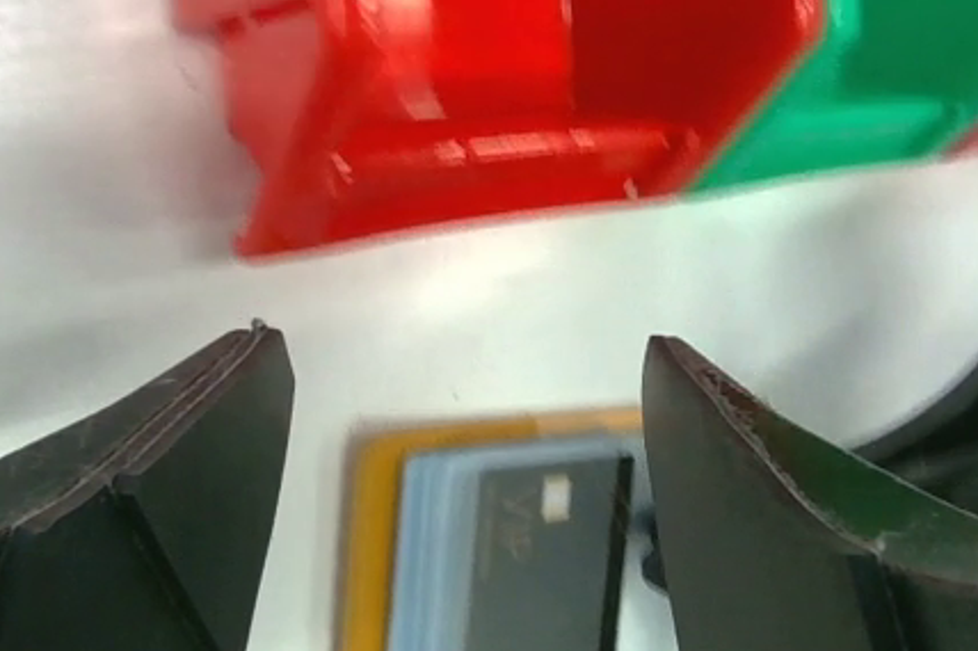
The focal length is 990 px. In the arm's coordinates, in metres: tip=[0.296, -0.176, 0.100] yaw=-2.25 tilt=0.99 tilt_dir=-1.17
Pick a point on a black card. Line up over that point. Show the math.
Black card: pixel (549, 524)
Going straight down, the gripper lands at: (237, 291)
Offset right in the picture: about 0.083 m
Offset up in the picture: about -0.068 m
Picture right, in the arm's axes = (cos(yaw), sin(yaw)) = (cos(-2.25), sin(-2.25)) = (-0.628, -0.778)
Picture up, in the arm's axes = (-sin(yaw), cos(yaw)) = (0.778, -0.628)
Move = offset right * picture right + offset up * picture up = 0.083 * (-0.628, -0.778) + (-0.068) * (0.778, -0.628) = (-0.105, -0.022) m
Goal = tip + move = (0.296, -0.176) + (-0.105, -0.022) = (0.191, -0.198) m
Distance to move = sqrt((-0.105)^2 + (-0.022)^2) = 0.107 m
Lined up already (within 0.02 m)? 0.107 >= 0.02, so no
